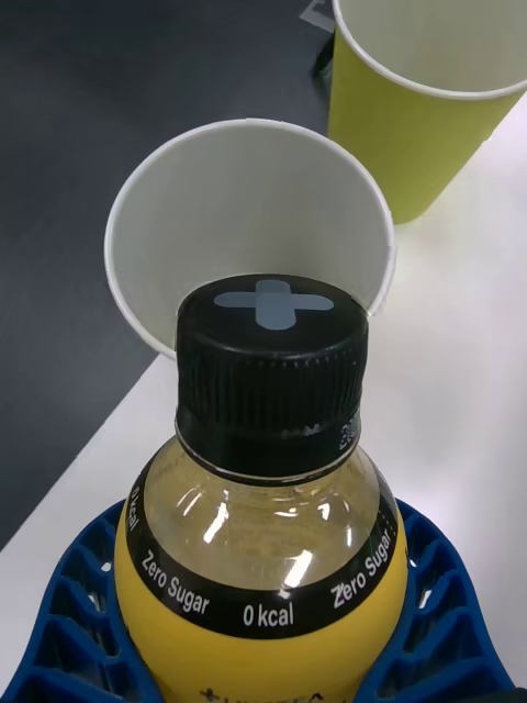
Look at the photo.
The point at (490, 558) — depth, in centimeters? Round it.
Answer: 46 centimeters
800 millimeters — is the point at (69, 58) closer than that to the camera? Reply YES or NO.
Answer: NO
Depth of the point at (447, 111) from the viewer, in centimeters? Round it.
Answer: 36 centimeters
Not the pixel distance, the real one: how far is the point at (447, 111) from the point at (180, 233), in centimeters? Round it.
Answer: 25 centimeters
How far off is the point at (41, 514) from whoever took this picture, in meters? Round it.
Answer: 0.47 meters
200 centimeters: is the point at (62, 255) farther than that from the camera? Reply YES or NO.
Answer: NO
